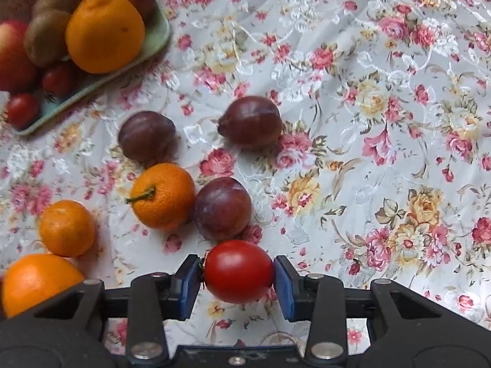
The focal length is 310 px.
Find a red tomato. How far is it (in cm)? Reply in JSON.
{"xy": [239, 271], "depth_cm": 12.0}
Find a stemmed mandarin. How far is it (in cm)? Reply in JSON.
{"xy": [163, 195], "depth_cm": 17.4}
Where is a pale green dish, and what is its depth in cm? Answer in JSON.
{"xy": [156, 41], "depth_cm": 23.2}
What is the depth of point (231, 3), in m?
0.240
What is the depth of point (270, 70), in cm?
21.5
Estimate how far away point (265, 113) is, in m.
0.182
